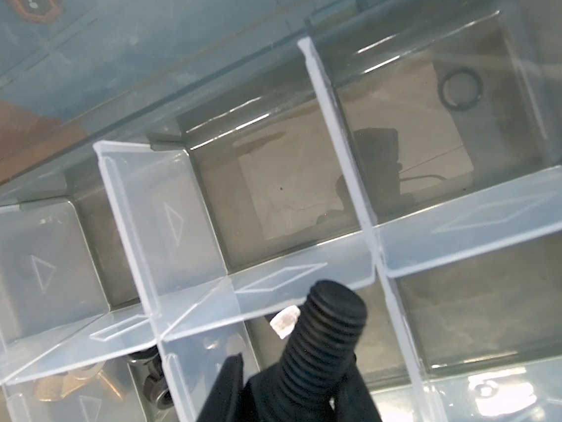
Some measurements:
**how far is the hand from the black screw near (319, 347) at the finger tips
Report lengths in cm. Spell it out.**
Three centimetres

